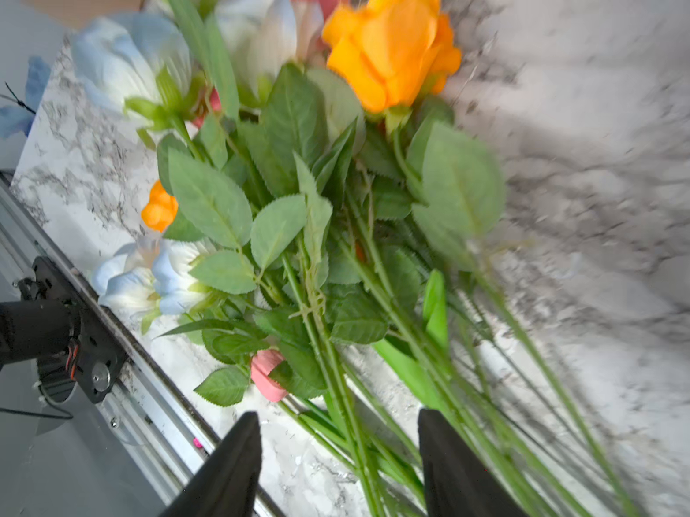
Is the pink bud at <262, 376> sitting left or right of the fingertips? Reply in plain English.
For the pink bud at <262, 376>, it's left.
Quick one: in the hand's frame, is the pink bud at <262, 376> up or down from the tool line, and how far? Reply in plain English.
Go 0.095 m down.
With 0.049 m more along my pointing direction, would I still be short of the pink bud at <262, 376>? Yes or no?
yes
